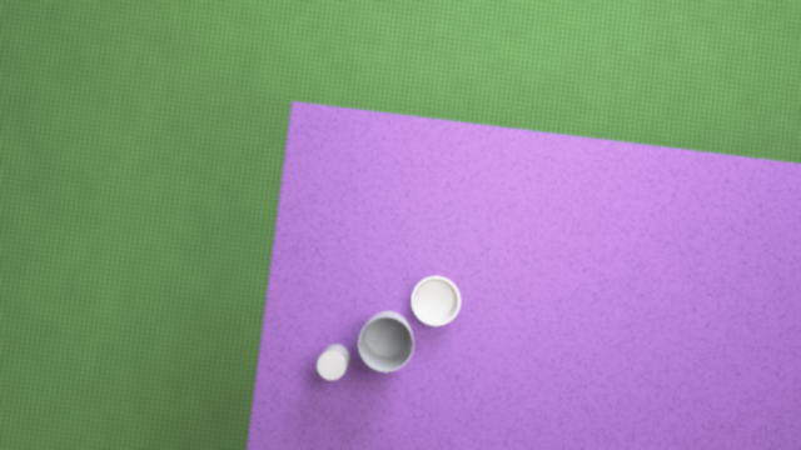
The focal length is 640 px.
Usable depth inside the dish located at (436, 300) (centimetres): 3 centimetres
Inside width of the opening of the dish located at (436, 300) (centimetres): 7 centimetres
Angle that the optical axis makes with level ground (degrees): 88°
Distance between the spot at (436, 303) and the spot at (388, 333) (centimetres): 9 centimetres
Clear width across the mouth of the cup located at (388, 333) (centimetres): 8 centimetres
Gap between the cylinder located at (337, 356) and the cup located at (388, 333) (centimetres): 3 centimetres
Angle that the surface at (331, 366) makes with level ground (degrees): 0°
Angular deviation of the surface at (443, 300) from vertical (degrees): 90°
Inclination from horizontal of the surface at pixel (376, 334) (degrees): 0°
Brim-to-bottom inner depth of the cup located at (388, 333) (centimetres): 10 centimetres
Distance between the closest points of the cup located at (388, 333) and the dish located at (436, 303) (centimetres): 2 centimetres
